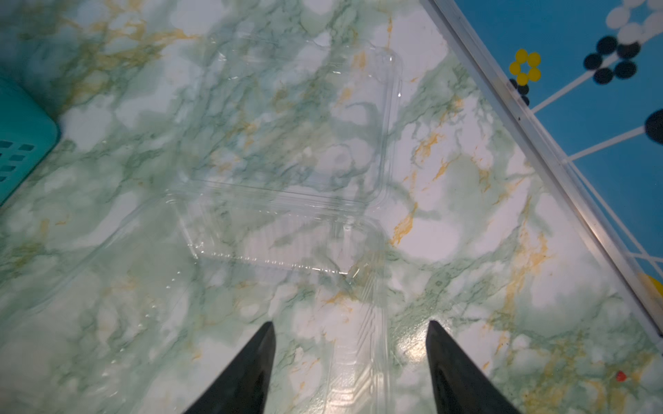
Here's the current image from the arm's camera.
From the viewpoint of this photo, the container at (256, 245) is 0.19 m away.
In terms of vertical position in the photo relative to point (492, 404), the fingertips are further up.
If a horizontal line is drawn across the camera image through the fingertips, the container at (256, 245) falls above it.
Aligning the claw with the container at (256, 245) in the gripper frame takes 0.07 m to the left and 0.03 m down.
